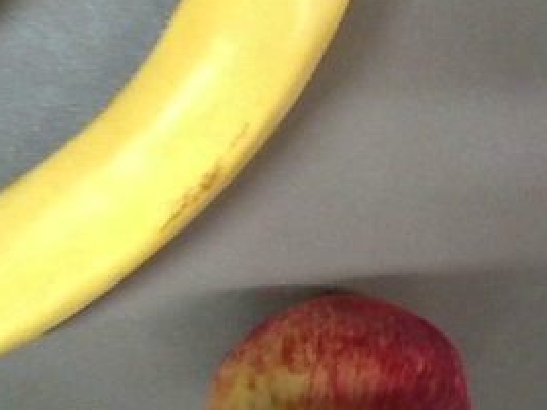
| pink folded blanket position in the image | not in frame |
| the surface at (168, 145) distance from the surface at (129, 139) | 0.009 metres |
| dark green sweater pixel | not in view |
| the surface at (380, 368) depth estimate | 0.172 metres |
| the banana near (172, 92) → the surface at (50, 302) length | 0.062 metres |
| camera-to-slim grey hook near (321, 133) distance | can't see any slim grey hook |
